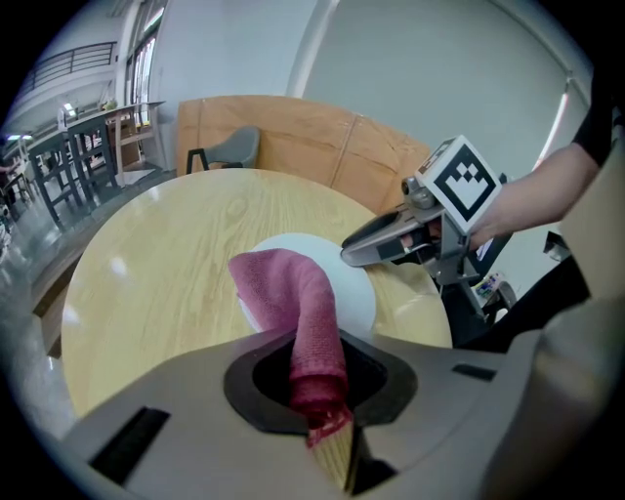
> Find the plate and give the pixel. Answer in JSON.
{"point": [348, 287]}
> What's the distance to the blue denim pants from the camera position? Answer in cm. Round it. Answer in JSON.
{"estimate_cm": null}
